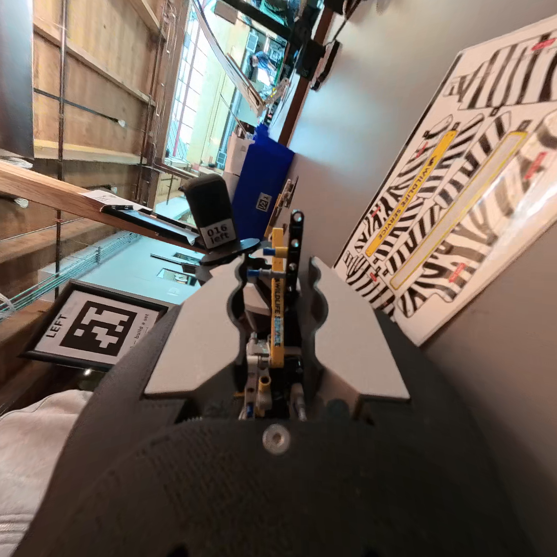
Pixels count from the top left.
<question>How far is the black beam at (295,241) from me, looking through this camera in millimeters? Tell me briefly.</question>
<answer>About 142 mm.</answer>
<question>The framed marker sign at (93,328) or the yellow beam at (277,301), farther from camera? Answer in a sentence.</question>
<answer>That would be the framed marker sign.</answer>
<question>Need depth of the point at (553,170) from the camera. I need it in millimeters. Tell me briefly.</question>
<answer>Depth: 73 mm.</answer>
